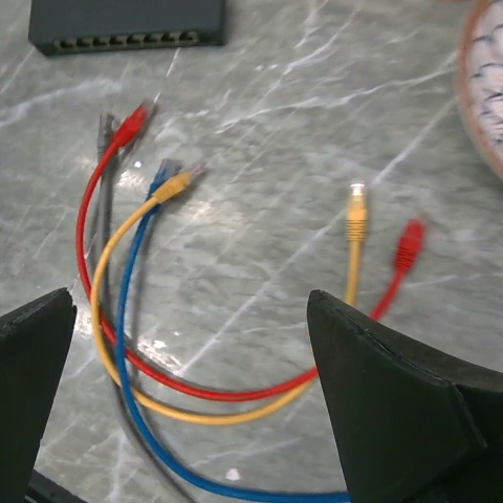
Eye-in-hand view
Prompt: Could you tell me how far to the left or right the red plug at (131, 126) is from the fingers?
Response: Close to 5.3 centimeters left.

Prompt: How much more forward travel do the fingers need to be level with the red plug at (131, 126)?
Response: Something like 19.6 centimeters.

